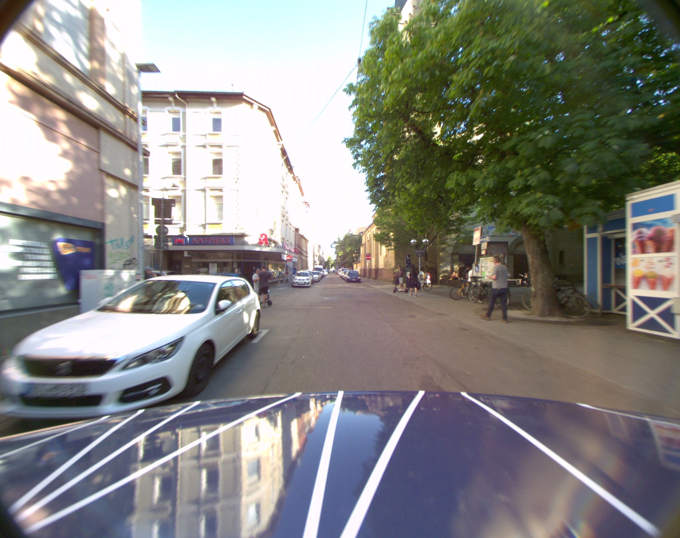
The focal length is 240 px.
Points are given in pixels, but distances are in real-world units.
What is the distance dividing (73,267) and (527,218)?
10395 mm

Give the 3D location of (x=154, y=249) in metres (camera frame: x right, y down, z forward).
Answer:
(-6.64, -0.78, 8.50)

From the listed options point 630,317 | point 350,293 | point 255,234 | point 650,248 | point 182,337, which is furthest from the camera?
point 255,234

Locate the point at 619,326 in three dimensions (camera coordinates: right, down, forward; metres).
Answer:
(7.69, 1.52, 6.59)

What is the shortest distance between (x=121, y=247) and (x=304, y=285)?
15163 mm

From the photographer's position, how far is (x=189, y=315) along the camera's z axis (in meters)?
3.54

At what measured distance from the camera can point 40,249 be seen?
15.5 feet

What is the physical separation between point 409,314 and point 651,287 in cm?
574

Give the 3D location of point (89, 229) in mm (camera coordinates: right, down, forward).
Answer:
(-5857, -984, 5545)

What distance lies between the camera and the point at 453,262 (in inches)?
919

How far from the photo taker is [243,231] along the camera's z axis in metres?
18.7

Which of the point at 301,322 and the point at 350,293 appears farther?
the point at 350,293

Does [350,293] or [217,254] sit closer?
[350,293]

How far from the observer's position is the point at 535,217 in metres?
5.47

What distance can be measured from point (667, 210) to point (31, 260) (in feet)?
40.0

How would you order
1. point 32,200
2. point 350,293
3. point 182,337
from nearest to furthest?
1. point 182,337
2. point 32,200
3. point 350,293

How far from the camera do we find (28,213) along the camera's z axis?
14.5 feet

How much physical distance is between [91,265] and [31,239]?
120cm

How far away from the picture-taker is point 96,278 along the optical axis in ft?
17.2

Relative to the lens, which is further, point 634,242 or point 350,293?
point 350,293

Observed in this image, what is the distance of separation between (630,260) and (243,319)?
8336 millimetres

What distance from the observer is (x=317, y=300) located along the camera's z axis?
42.3 feet

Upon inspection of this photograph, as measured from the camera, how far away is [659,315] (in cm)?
473
